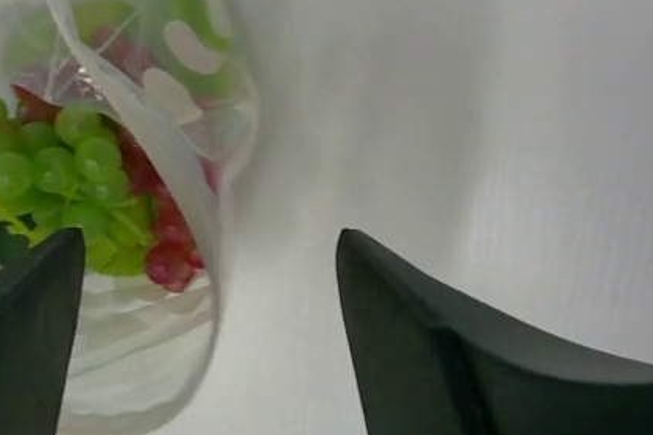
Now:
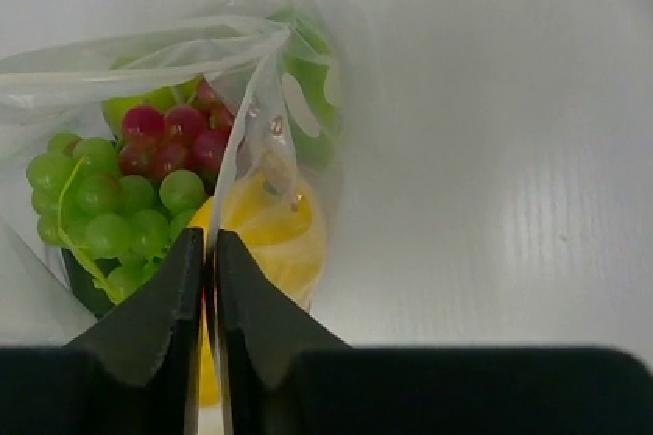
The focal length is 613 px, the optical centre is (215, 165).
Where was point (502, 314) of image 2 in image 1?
hidden
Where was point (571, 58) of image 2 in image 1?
out of view
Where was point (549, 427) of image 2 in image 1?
on the gripper
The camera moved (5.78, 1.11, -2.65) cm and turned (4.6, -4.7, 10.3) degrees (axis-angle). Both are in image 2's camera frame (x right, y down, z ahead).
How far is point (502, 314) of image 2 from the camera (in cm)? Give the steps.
Match in image 1: hidden, so can't triangulate
Depth ≈ 29.7 cm
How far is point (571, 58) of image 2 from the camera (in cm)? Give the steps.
Match in image 1: out of view, so can't triangulate
Depth ≈ 28.2 cm
